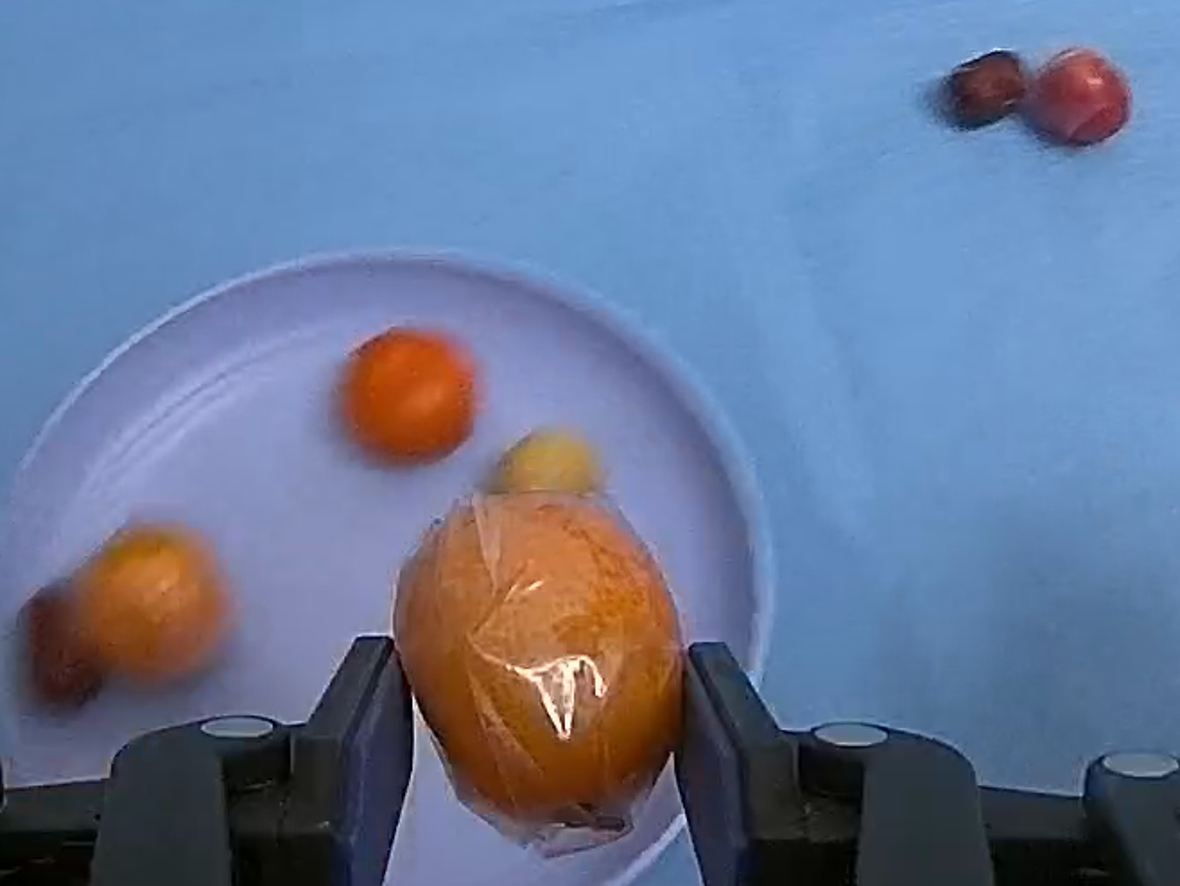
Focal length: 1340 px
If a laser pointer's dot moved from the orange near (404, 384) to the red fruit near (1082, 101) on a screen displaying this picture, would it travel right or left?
right
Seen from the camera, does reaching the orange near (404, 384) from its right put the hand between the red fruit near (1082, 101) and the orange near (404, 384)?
yes
